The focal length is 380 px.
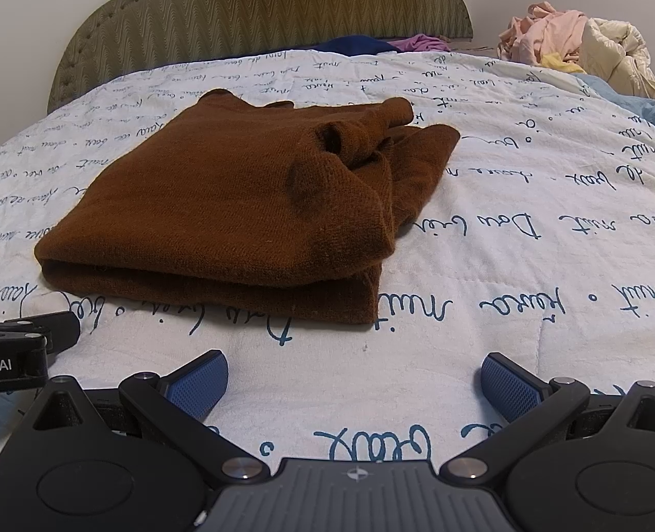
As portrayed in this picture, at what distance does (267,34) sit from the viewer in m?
1.181

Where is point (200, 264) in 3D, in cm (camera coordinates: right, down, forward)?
(-5.2, -0.1, 15.0)

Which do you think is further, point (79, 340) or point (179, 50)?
point (179, 50)

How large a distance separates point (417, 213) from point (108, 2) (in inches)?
46.99

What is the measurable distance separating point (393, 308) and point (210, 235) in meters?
0.085

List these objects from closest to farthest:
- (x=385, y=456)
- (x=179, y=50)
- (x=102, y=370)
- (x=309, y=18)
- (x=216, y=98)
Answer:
(x=385, y=456) < (x=102, y=370) < (x=216, y=98) < (x=179, y=50) < (x=309, y=18)

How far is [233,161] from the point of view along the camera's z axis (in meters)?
0.212

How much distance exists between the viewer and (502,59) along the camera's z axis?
917 millimetres

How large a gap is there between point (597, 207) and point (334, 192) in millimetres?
194

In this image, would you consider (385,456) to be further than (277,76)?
No

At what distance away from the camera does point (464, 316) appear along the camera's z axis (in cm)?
15.5

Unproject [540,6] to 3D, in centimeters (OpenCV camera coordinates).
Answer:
(62.4, -78.9, 82.6)

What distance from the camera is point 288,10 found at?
1175 mm

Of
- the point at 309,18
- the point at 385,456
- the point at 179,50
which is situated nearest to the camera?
the point at 385,456

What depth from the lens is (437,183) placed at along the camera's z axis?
0.231 metres

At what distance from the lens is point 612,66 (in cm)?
55.8

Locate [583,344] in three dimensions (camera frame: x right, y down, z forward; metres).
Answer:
(0.107, 0.034, 0.133)

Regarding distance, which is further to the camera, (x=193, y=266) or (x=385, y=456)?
(x=193, y=266)

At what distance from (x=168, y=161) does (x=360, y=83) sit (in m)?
0.363

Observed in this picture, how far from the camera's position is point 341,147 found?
0.628ft

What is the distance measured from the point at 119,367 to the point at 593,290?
0.224m

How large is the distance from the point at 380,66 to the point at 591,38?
0.508 meters

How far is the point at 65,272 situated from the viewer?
17.7cm
